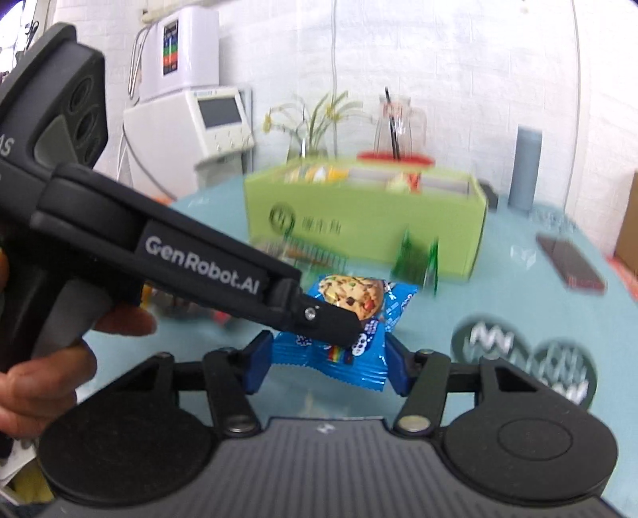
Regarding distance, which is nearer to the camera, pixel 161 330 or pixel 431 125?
pixel 161 330

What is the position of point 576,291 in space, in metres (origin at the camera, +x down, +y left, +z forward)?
(0.033, -0.306, 0.272)

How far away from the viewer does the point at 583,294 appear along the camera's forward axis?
26.7cm

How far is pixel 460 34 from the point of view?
0.522 metres

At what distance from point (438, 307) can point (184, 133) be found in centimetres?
80.2

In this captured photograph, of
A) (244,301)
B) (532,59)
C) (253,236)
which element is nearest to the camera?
(244,301)

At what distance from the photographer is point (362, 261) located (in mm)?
342

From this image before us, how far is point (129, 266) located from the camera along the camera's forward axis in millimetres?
61

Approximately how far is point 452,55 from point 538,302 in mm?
648

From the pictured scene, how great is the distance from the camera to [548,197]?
24.18 inches

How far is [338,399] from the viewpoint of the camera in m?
0.182

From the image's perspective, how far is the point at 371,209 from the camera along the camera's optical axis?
308 millimetres

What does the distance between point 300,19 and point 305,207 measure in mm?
742

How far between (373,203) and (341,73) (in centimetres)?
61.7

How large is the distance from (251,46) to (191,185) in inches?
19.87

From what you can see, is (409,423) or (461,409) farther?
(461,409)

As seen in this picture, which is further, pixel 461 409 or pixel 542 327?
pixel 542 327

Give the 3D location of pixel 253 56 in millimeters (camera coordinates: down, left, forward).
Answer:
(-681, 245, 770)

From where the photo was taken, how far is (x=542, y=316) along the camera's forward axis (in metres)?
0.241

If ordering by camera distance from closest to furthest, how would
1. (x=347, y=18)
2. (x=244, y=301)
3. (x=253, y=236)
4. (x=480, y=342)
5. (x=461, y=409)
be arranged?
(x=244, y=301) → (x=461, y=409) → (x=480, y=342) → (x=253, y=236) → (x=347, y=18)

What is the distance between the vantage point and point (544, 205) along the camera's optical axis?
593 mm

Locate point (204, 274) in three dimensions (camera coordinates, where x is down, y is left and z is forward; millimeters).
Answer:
(2, 32, 73)
